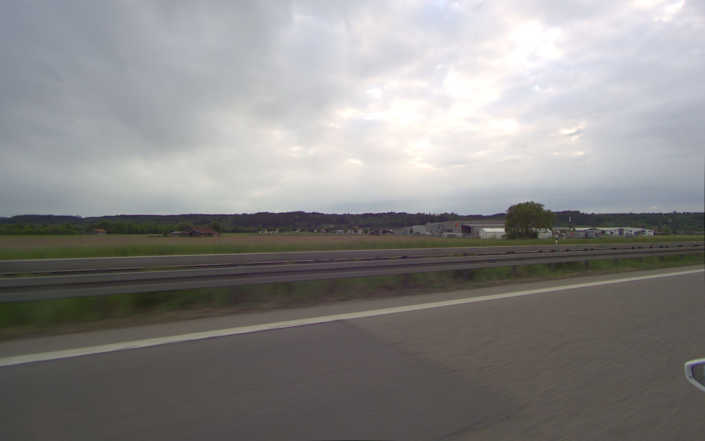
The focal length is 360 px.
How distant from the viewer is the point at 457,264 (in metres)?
9.11

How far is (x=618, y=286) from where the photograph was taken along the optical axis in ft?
30.9

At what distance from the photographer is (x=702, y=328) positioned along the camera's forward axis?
543 cm

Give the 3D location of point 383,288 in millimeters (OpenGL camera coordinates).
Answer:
(640, -1421, -8193)

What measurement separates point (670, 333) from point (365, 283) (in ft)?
17.7

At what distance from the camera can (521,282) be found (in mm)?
9724

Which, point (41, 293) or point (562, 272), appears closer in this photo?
point (41, 293)

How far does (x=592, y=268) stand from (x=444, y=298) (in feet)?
26.9

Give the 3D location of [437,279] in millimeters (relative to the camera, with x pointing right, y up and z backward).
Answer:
(2153, -1395, -9407)

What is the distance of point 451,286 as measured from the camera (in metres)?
8.60

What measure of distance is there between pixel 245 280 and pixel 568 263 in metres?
10.8

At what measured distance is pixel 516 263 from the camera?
1021cm

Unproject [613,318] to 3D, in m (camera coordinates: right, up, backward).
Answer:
(4.25, -1.51, -5.94)

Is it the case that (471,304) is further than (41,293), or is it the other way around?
(471,304)

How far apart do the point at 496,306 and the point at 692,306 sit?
3.89 meters

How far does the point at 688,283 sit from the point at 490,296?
6.76 metres

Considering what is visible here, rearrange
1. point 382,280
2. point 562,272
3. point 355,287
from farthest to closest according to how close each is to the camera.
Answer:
point 562,272, point 382,280, point 355,287

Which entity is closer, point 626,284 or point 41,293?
point 41,293

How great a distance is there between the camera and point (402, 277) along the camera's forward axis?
9102 millimetres

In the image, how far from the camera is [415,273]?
8385 millimetres

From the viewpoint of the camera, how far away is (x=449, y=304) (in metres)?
6.90

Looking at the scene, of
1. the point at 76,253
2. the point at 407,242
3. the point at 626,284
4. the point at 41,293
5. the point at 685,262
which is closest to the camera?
the point at 41,293

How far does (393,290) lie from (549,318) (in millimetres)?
3179
